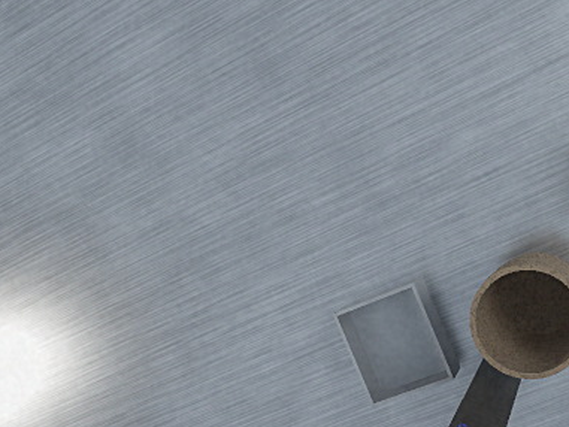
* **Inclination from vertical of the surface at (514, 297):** 90°
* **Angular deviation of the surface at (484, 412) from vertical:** 0°
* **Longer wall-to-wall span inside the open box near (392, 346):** 62 millimeters
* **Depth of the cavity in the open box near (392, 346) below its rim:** 26 millimeters
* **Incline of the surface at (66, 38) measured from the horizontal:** 0°
